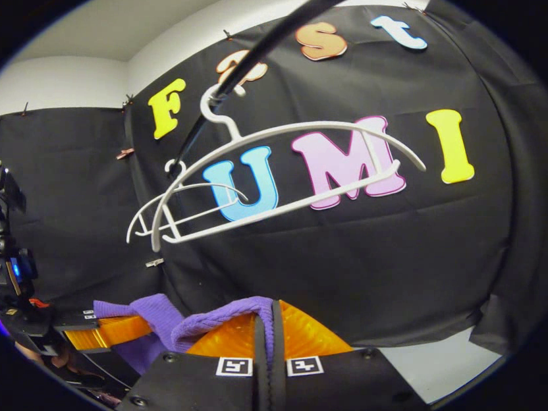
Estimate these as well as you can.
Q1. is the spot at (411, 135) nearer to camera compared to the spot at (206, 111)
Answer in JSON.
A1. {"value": false}

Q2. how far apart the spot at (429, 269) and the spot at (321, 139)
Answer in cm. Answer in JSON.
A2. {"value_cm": 67.9}

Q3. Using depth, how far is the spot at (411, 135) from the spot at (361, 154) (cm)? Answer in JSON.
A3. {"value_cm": 20.2}

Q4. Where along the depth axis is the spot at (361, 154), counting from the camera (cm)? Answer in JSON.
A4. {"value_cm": 63.4}

